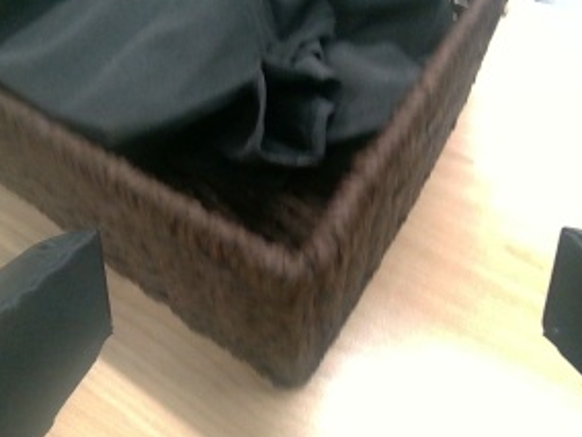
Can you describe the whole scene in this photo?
A brown woven basket with a corner facing the camera sits on a light wood-toned surface, with dark fabric bunched up inside it. Two dark gripper fingers show at the left and right edges of the view.
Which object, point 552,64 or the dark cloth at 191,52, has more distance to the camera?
point 552,64
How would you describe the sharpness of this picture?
The picture is soft and rather blurry, with little fine detail.
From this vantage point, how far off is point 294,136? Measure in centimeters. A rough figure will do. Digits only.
24
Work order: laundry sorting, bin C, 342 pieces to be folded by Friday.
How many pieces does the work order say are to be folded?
The work order says 342 pieces are to be folded.
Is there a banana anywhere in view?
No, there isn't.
